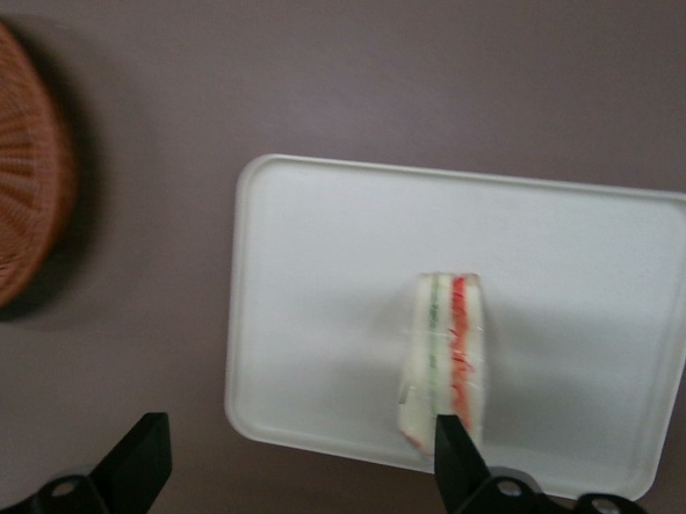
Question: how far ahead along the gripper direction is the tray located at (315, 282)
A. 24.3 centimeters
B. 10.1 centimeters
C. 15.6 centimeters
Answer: A

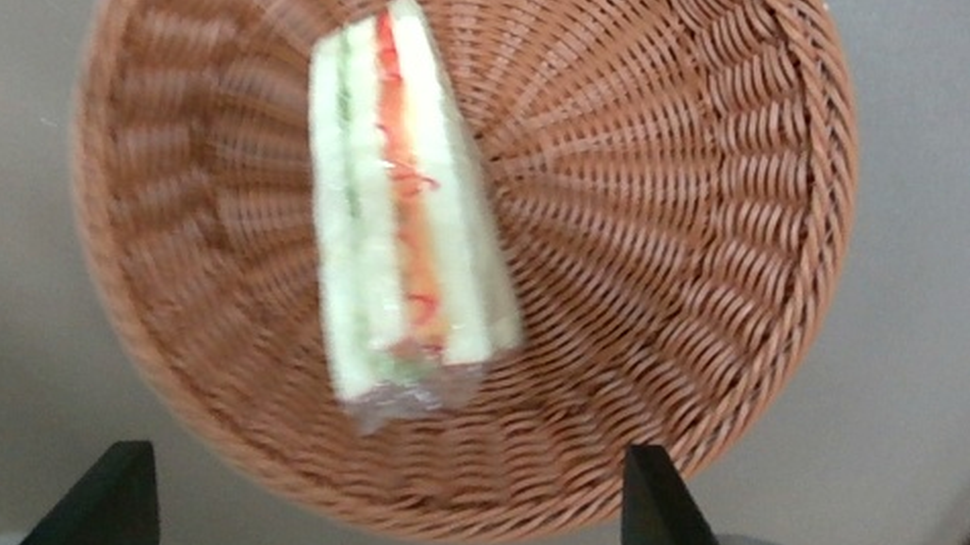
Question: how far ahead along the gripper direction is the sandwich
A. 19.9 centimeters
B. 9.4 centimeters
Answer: B

